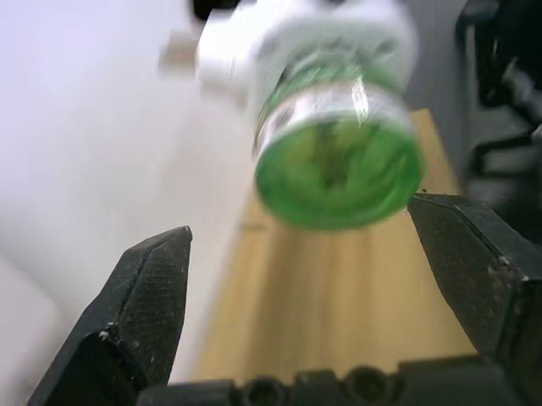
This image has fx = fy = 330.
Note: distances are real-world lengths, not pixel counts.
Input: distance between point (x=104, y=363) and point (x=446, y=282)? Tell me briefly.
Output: It's about 3.0 inches.
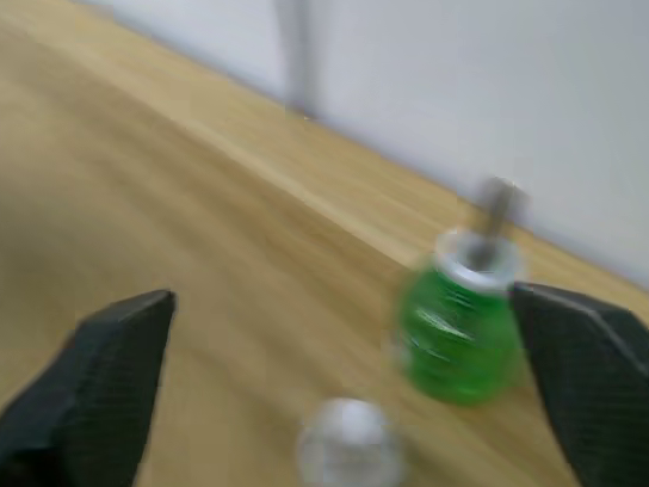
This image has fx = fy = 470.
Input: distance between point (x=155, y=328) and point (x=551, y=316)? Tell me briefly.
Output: It's about 3.0 inches.
